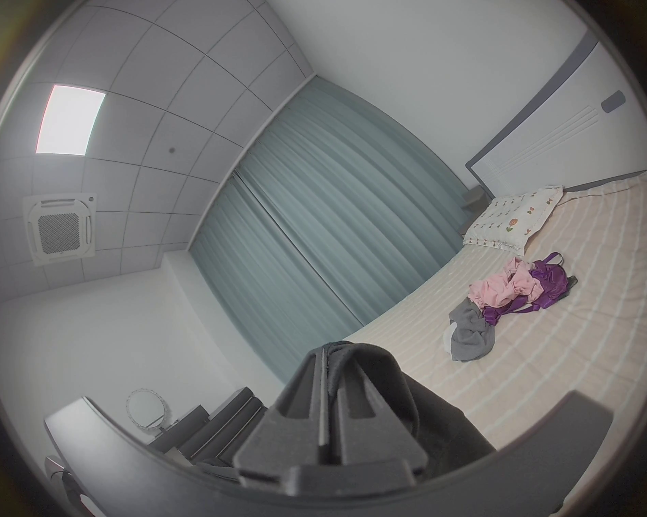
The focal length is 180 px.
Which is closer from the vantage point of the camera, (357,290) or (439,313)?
(439,313)

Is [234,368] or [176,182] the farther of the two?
[234,368]

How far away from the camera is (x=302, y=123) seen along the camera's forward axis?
5.762 ft

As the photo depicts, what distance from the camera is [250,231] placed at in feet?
7.00

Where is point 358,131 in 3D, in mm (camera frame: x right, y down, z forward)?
(363, -1314, 1576)

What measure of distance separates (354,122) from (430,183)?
1.01m

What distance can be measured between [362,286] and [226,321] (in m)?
2.08

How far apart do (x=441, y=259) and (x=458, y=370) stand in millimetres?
1306

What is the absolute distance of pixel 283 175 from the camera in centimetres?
190.3

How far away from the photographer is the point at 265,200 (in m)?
2.01

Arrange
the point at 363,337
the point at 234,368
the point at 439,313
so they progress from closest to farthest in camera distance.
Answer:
the point at 439,313 < the point at 363,337 < the point at 234,368

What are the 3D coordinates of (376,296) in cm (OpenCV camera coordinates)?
(53.3, 37.9, 171.0)

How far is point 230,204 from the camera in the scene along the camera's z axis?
7.253 ft

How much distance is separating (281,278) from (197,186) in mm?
1654

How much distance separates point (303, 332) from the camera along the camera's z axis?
80.30 inches

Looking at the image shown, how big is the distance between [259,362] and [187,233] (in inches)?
90.39

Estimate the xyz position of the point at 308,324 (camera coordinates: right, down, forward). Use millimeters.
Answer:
(-173, 772, 1999)

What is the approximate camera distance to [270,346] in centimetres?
224.9

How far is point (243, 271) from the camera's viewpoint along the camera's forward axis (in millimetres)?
2242

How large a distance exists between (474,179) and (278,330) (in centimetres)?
265.8

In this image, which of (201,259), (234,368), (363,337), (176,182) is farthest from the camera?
(201,259)

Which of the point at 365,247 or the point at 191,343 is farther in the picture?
the point at 191,343

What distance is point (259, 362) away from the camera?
2.30 meters
